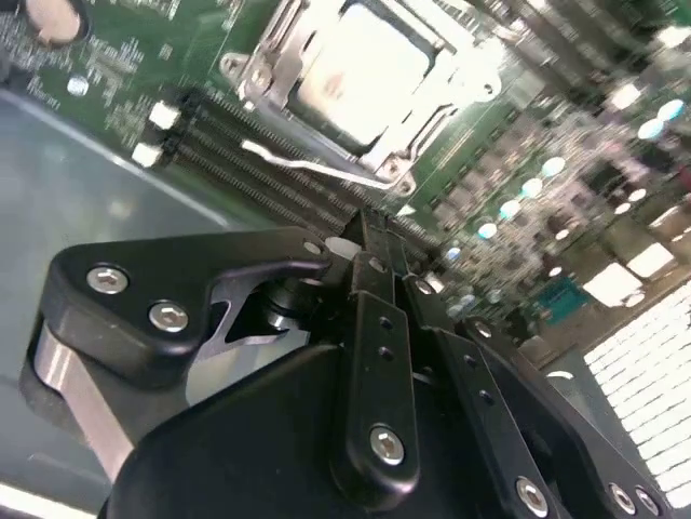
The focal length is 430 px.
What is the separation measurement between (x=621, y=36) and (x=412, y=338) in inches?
6.05

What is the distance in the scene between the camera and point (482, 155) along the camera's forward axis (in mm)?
193

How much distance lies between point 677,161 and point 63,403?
235 millimetres

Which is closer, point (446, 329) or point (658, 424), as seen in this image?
point (446, 329)

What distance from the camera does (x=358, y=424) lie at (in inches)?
2.49

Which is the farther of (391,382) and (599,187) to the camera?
(599,187)

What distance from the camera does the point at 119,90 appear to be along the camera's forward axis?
0.187 m

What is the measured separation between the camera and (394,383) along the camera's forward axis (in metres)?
0.075

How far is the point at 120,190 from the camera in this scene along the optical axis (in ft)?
0.606

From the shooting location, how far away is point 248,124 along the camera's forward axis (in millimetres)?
192

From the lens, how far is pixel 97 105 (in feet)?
0.625

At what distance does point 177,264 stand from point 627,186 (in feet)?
0.653

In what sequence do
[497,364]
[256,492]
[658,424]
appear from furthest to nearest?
[658,424], [497,364], [256,492]

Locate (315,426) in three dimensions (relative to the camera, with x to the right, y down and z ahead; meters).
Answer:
(-0.004, 0.027, 0.068)

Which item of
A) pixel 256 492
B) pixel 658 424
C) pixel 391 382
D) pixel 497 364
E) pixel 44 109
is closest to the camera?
pixel 256 492

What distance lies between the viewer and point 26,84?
186 millimetres

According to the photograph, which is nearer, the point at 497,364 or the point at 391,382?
the point at 391,382

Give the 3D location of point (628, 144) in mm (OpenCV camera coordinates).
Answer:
(129, -51, 191)

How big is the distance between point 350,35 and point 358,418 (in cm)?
14.9

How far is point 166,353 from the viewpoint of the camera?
6.5 centimetres

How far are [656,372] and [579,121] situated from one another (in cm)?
11.2

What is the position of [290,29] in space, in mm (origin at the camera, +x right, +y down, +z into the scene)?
(-20, -89, 166)
